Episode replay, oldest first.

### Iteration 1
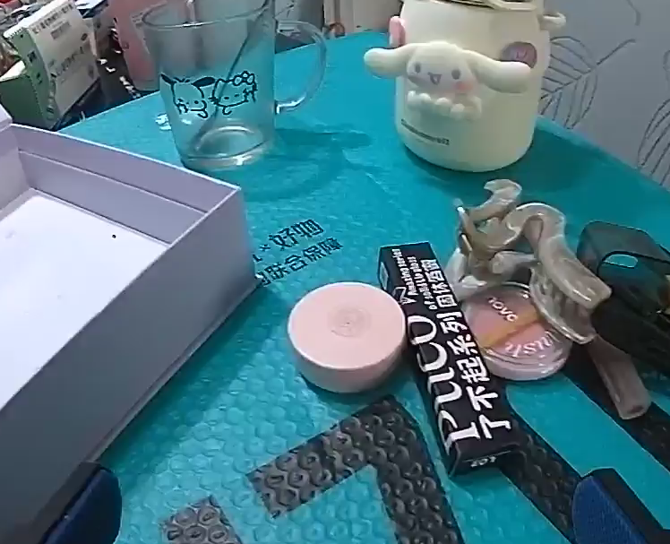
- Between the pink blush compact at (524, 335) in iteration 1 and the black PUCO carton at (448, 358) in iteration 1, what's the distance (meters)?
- 0.042 meters.

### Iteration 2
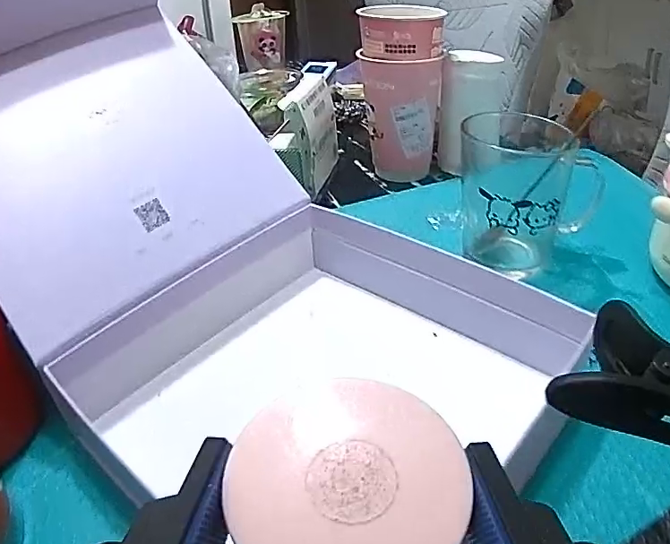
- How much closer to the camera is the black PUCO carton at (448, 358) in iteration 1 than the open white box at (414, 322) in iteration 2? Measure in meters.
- 0.148 meters.
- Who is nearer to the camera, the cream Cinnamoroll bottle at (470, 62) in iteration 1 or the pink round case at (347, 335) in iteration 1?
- The pink round case.
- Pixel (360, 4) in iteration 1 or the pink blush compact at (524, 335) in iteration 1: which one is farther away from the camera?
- Pixel (360, 4) in iteration 1.
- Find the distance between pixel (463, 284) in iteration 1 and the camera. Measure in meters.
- 0.255 meters.
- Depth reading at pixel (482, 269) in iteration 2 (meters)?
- 0.321 meters.
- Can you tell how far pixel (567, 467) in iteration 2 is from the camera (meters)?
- 0.262 meters.
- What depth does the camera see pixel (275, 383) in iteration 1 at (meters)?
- 0.235 meters.
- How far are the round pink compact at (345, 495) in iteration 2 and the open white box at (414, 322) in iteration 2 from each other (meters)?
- 0.274 meters.
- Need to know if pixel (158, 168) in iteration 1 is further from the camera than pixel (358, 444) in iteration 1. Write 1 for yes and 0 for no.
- 1
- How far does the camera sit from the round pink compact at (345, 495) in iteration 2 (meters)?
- 0.097 meters.
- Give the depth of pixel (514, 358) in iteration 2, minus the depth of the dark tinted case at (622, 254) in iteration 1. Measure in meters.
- 0.091 meters.
